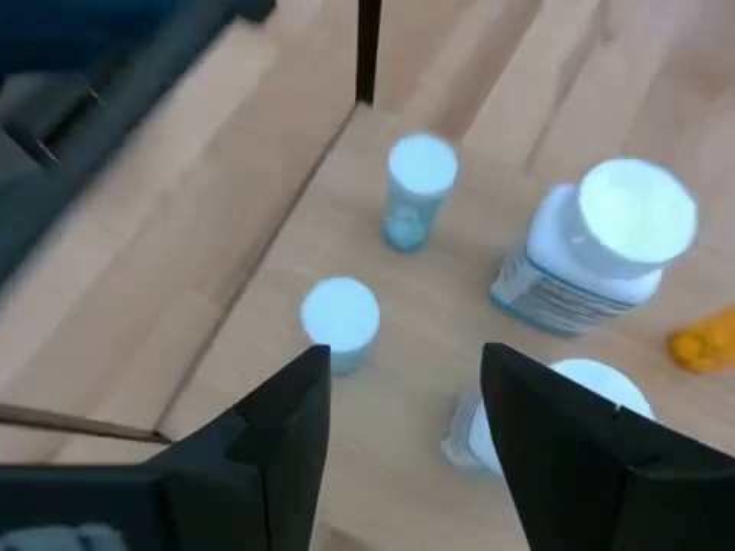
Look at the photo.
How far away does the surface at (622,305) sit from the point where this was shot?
7.2 inches.
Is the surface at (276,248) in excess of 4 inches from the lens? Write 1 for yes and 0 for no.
1
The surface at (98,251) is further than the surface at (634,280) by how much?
4.4 inches.
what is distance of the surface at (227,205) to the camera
11.8 inches.
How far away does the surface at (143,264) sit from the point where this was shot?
11.2 inches.
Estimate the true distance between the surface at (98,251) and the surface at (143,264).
1.1 inches.
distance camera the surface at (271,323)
9.0 inches.
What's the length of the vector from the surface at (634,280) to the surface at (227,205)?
8.8 inches.
